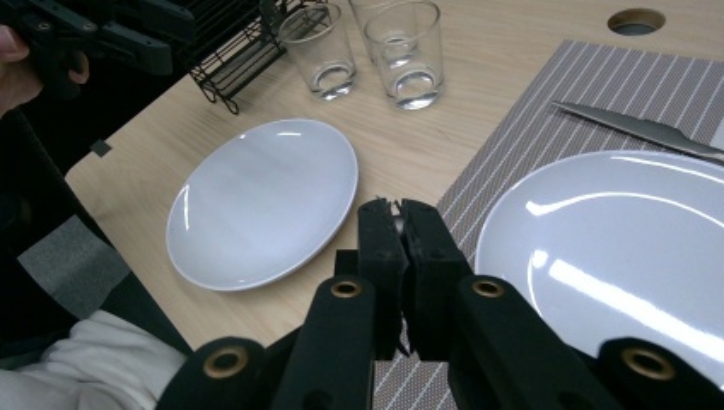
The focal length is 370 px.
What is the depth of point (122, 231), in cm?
42.5
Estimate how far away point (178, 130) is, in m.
0.51
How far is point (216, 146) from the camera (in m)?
0.47
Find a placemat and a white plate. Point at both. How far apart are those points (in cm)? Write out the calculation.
Placemat: pixel (659, 87), depth ≈ 32.8 cm
White plate: pixel (265, 199), depth ≈ 38.1 cm
Offset in the image plane ≈ 37.8 cm
Depth offset = 38.1 - 32.8 = 5.3 cm
Total distance = √(offset in the image plane² + depth offset²) = √(37.8² + 5.3²) = 38.2 cm
